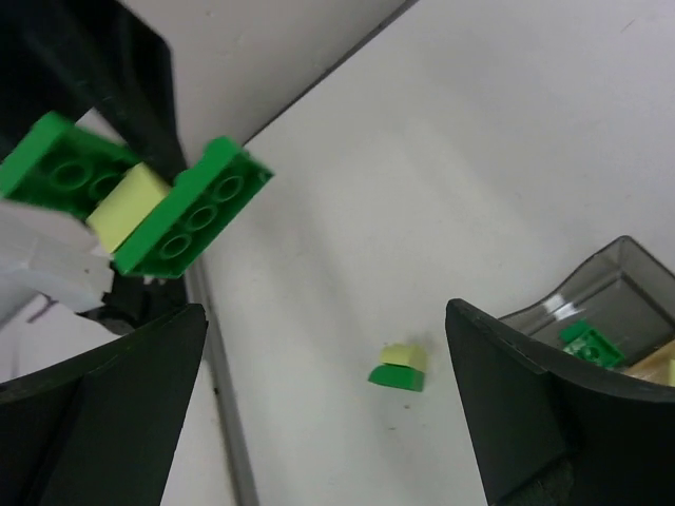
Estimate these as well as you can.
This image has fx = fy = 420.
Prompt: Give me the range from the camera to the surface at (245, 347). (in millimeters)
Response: 568

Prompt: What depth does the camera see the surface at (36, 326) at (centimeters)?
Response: 89.1

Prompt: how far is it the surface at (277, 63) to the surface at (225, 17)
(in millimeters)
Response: 121

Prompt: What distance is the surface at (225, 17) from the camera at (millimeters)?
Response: 660

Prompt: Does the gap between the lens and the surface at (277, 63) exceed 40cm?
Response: yep

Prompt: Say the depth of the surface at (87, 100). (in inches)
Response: 5.9

